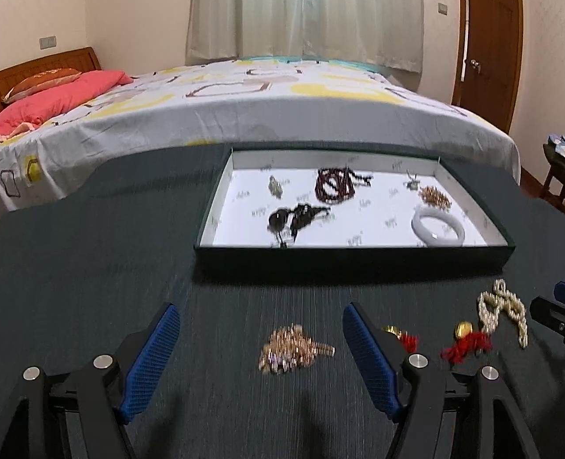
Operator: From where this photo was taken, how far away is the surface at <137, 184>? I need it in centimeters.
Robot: 37.5 cm
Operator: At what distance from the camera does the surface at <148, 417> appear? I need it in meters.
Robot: 0.128 m
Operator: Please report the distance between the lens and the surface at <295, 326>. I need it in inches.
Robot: 7.5 in
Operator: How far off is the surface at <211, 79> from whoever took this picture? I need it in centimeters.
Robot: 86.8 cm
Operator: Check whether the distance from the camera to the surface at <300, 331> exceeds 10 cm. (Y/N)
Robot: Y
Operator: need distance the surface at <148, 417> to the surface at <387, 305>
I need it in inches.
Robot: 7.8 in
